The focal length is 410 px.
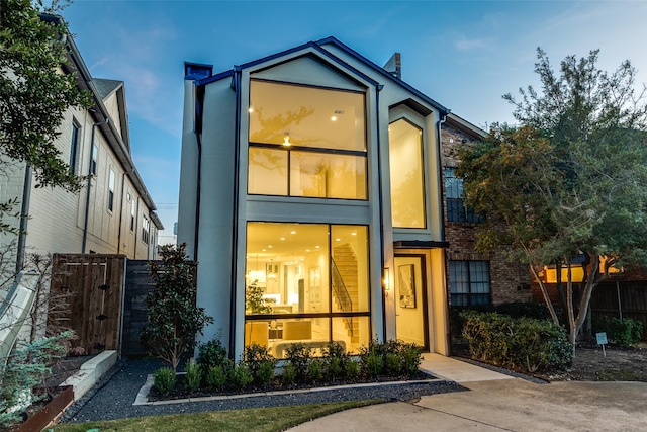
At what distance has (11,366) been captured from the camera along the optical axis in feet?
14.9

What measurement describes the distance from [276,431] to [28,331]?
5497 millimetres

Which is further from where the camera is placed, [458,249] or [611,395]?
[458,249]

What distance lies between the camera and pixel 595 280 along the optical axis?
999 cm

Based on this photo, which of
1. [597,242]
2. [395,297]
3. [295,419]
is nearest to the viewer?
[295,419]

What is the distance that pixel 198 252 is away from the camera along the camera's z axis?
9.08 metres

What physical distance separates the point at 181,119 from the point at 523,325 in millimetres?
9950

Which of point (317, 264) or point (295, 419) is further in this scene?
point (317, 264)

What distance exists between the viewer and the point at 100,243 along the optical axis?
13672 millimetres

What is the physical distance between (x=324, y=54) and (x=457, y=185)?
5265 mm

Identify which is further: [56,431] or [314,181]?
[314,181]

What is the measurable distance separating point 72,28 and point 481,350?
1029 cm

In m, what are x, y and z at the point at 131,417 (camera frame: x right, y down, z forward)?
(-2.58, 2.71, 5.54)

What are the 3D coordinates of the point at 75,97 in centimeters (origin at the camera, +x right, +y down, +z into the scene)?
(-323, -154, 536)

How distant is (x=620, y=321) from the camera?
11.7 meters

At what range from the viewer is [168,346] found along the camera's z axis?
7191mm

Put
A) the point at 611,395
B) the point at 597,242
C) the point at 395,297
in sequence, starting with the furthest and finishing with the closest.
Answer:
the point at 395,297 > the point at 597,242 > the point at 611,395

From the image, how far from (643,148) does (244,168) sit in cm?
865

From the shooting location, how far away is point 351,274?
30.4 feet

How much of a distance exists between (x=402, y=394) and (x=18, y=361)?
5.52 meters

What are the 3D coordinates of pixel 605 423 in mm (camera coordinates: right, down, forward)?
(3699, 2723, 5398)

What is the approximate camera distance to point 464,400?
6.50m

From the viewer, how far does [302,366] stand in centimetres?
763
